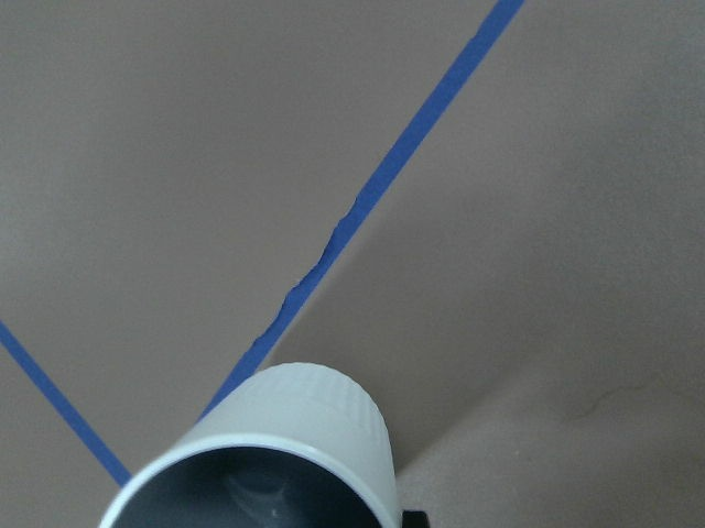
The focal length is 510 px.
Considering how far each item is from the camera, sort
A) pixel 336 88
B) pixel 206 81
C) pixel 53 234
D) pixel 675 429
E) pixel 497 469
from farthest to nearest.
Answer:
pixel 53 234 → pixel 206 81 → pixel 336 88 → pixel 497 469 → pixel 675 429

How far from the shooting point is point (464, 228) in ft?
0.719

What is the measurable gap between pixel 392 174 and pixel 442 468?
130mm

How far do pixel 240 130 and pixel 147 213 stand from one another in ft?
0.230

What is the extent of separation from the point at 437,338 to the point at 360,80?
124 mm

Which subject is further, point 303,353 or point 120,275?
point 120,275

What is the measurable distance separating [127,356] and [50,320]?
5.9 centimetres

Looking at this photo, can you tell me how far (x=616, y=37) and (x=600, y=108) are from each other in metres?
0.029

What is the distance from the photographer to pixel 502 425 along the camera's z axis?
0.693 ft

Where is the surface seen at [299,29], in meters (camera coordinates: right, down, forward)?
(-0.027, -0.114, 0.249)

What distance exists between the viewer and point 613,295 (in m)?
0.200

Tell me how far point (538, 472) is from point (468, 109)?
154 millimetres

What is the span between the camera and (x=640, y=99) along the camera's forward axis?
0.199 m

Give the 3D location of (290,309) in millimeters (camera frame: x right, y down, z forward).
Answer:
(-31, 23, 245)

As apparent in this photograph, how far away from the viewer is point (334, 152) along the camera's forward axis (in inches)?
9.48

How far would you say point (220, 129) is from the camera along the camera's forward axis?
0.262 m

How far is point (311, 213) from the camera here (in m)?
0.244

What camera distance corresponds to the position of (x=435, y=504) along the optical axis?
21.9cm

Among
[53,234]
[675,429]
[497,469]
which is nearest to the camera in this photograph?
[675,429]

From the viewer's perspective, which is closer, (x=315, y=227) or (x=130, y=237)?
(x=315, y=227)

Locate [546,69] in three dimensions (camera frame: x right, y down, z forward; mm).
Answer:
(80, -80, 211)

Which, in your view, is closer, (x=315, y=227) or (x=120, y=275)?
(x=315, y=227)

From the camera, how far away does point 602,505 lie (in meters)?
0.198
